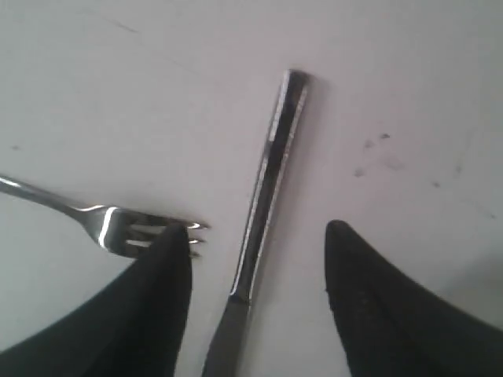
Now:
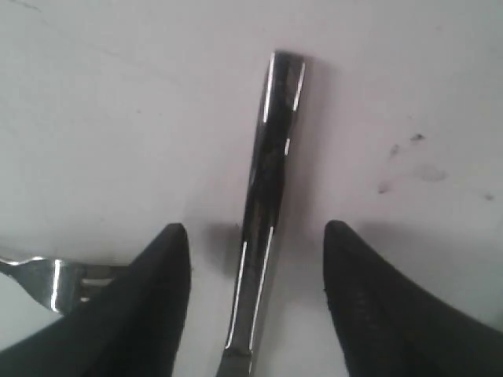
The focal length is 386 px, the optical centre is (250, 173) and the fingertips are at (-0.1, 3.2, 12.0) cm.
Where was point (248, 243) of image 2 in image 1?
[257, 212]
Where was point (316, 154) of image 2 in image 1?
[310, 145]
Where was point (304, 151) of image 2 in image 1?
[302, 144]
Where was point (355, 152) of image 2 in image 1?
[338, 145]
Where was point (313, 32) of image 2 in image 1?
[315, 56]
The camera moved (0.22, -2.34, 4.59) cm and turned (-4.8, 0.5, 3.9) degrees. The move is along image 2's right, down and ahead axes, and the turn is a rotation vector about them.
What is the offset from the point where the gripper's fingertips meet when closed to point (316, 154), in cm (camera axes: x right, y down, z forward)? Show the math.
Match in image 1: (310, 145)
Lens distortion: small
With the camera's turn undone = (310, 145) rotated by (4.8, -0.5, -3.9) degrees = (304, 108)
Parallax in y = 108 - 154 = -46 px
Pixels from centre = 108 - 173 = -65 px
Depth = (focal length * move down - pixels from centre * move ahead) / parallax = (386 * (-2.34) - (-65) * 4.59) / (-46) = (-903.24 - (-298.35)) / (-46) = -604.89 / (-46) = 13.1 cm
Right of the camera = (x - centre x) * depth / focal length = (316 - 250) * 13.1 / 386 = 2.2 cm
Down from the camera = (y - centre y) * depth / focal length = (154 - 173) * 13.1 / 386 = -0.6 cm
From the fingertips = (right, down, depth) - fingertips = (2.2, -0.6, 13.1) - (-0.1, 3.2, 12.0) = (2.3, -3.8, 1.1) cm
Between the fingers? no
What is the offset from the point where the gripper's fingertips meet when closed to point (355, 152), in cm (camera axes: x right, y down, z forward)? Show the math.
Match in image 1: (338, 145)
Lens distortion: small
With the camera's turn undone = (338, 145) rotated by (4.8, -0.5, -3.9) degrees = (332, 106)
Parallax in y = 106 - 152 = -46 px
Pixels from centre = 106 - 173 = -67 px
Depth = (focal length * move down - pixels from centre * move ahead) / parallax = (386 * (-2.34) - (-67) * 4.59) / (-46) = (-903.24 - (-307.53)) / (-46) = -595.71 / (-46) = 13.0 cm
Right of the camera = (x - centre x) * depth / focal length = (355 - 250) * 13.0 / 386 = 3.5 cm
Down from the camera = (y - centre y) * depth / focal length = (152 - 173) * 13.0 / 386 = -0.7 cm
From the fingertips = (right, down, depth) - fingertips = (3.5, -0.7, 13.0) - (-0.1, 3.2, 12.0) = (3.6, -3.9, 1.0) cm
Between the fingers? no
